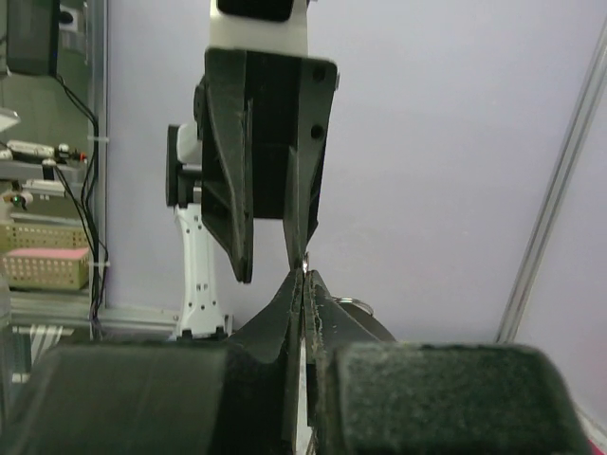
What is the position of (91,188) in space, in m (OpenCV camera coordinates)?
(-0.425, -0.086, 0.728)

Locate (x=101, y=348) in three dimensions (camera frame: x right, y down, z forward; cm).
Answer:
(-1.9, 1.1, 3.4)

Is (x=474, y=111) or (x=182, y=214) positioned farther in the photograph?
(x=474, y=111)

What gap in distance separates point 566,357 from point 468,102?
0.61 metres

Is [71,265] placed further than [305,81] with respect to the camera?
Yes

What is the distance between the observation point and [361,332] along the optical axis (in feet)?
0.28

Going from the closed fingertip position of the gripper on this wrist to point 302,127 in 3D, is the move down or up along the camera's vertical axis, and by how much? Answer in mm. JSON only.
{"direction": "up", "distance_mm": 75}

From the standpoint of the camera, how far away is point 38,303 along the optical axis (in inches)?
31.59

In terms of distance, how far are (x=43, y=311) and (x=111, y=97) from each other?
0.47m

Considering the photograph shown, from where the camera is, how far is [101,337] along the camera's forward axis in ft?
2.57

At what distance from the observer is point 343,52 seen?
0.74m

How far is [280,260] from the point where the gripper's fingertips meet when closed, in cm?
71.0

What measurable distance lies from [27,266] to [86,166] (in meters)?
0.33

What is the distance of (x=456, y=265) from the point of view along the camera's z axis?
924mm

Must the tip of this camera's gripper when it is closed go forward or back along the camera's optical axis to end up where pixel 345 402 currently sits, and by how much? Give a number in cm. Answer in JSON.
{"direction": "back", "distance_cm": 11.7}

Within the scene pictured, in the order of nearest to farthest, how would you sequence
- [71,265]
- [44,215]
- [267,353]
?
[267,353] → [71,265] → [44,215]

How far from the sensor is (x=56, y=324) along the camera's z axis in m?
0.77

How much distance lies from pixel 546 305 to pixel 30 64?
3.791ft

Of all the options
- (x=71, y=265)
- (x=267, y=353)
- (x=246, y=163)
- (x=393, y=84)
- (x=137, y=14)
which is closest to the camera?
(x=267, y=353)

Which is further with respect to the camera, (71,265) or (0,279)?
(71,265)

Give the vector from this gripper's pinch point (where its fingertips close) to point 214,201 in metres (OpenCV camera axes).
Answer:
(-0.054, -0.037, 0.072)

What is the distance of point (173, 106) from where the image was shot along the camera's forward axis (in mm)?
720

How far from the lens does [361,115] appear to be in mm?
783

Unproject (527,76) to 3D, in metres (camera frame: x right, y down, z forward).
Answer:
(0.484, -0.341, 0.804)

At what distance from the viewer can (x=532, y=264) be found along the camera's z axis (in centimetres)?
92.9

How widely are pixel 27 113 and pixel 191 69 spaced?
1919mm

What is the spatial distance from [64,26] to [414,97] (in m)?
0.67
